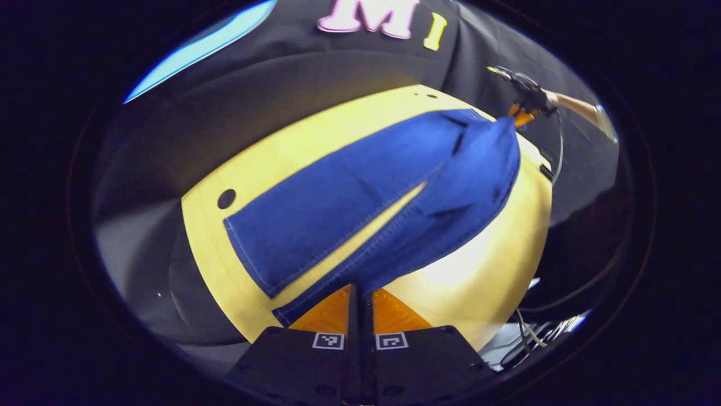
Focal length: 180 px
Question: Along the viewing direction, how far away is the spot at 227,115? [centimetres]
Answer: 22.5 cm

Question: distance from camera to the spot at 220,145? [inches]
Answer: 10.6 in

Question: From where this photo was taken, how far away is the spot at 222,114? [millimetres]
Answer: 213 mm

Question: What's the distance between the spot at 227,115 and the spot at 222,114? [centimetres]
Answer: 1.3 cm

